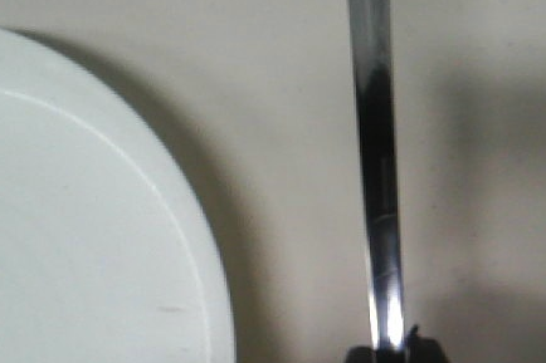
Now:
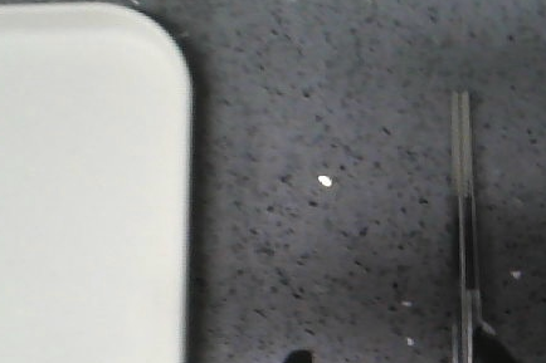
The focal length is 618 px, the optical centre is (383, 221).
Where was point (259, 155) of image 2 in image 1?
out of view
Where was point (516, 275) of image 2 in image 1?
out of view
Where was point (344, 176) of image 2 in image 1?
out of view
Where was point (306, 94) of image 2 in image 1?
out of view
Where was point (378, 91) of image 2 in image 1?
out of view
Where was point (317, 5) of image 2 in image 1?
out of view
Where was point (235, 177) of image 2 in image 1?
out of view
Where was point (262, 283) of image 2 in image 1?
out of view
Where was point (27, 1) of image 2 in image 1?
out of view
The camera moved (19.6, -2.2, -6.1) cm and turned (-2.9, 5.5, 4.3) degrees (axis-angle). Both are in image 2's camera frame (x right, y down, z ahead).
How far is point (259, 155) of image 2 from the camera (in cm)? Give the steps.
In image 1: out of view, so can't triangulate
Estimated depth ≈ 23.1 cm
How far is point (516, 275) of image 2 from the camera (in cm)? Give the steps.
In image 1: out of view, so can't triangulate
Estimated depth ≈ 22.8 cm
